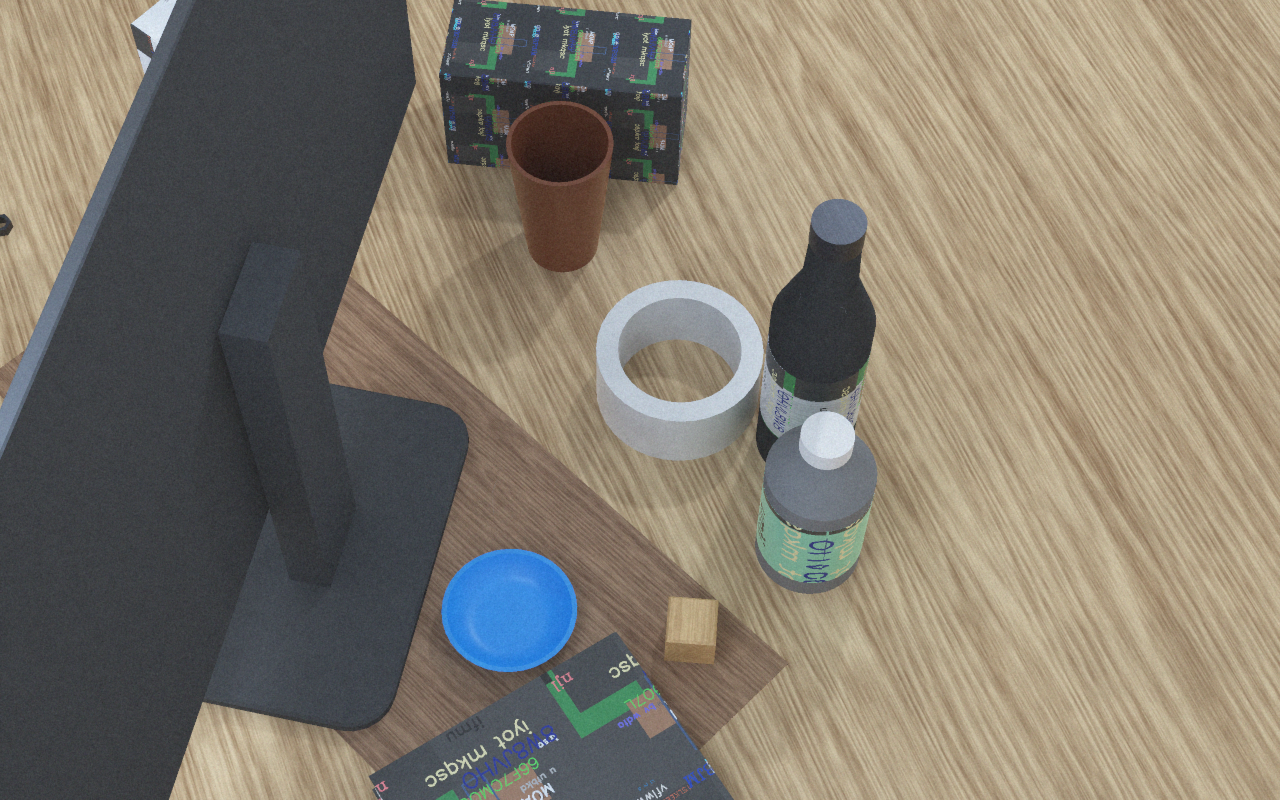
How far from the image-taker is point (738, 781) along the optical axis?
46.93 inches

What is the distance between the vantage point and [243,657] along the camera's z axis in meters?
1.215

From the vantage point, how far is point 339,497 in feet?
3.996

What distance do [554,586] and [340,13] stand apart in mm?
357

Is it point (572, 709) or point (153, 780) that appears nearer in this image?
point (153, 780)

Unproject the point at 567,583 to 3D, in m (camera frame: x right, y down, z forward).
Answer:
(-0.043, 0.108, 1.235)

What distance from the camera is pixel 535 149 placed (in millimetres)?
1331

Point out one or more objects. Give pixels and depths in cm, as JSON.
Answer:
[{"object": "box", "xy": [569, 66], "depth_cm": 133.9}, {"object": "bottle", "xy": [819, 329], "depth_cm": 116.1}]

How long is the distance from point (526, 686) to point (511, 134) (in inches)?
13.48

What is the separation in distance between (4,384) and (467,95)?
346mm

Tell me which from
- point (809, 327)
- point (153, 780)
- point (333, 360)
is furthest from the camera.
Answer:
point (333, 360)

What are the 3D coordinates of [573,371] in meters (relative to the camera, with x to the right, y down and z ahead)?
(-0.042, -0.018, 1.332)

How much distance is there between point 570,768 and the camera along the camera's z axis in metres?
1.171

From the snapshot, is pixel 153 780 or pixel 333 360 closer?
pixel 153 780

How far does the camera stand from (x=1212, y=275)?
1.377m

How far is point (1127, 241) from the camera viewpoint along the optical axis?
139.0 cm

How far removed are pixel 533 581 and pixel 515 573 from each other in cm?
1.2

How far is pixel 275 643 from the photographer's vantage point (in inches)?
48.04
